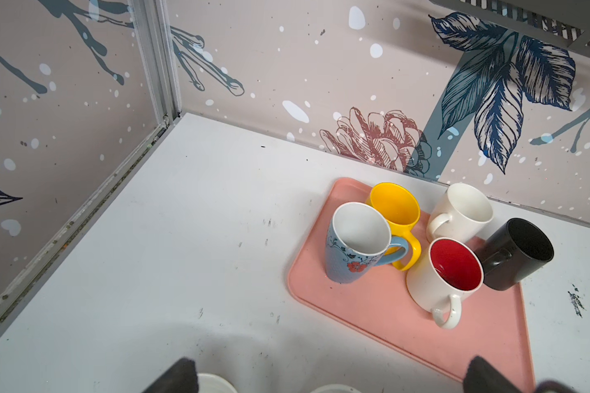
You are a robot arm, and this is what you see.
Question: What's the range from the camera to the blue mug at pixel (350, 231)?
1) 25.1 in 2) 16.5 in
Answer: 2

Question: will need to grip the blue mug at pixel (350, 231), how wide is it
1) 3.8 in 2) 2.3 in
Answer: 1

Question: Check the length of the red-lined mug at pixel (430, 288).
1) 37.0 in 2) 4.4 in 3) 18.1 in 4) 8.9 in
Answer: 2

